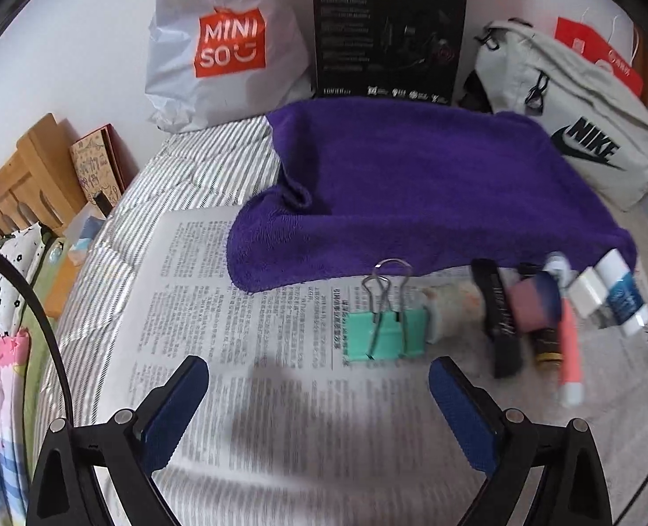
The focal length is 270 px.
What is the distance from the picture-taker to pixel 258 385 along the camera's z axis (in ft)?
0.42

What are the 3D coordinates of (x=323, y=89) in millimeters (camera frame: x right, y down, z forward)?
(0, -259, 345)

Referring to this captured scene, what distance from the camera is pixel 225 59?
23.5 centimetres

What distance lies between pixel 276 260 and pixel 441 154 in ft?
0.69

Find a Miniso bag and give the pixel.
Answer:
[226, 50]

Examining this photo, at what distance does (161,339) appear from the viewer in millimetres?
143

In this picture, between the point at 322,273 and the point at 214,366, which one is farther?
the point at 322,273

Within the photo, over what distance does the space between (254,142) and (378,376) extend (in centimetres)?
27.5

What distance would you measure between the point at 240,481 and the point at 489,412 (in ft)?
0.37

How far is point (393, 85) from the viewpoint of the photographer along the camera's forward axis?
331 mm

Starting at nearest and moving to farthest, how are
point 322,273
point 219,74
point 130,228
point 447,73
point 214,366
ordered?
point 214,366 < point 322,273 < point 130,228 < point 219,74 < point 447,73

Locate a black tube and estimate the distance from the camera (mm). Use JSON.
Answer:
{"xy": [503, 323], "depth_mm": 131}

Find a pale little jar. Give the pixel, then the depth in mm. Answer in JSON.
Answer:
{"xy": [455, 311], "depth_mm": 123}

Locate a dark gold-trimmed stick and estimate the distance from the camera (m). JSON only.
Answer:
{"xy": [548, 351], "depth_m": 0.118}

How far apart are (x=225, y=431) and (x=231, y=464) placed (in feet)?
0.06

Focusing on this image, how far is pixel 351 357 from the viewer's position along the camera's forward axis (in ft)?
0.43

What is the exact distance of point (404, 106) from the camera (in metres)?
0.27

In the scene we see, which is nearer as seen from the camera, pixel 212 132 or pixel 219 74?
pixel 219 74

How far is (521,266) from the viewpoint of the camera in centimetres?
16.0

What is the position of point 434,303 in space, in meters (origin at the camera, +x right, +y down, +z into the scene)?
(0.054, 0.019, 0.124)

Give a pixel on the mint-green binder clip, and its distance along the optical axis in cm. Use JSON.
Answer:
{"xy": [386, 332], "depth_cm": 13.0}

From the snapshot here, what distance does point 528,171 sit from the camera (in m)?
0.24

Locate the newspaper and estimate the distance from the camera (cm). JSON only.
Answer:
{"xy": [279, 416], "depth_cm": 11.7}
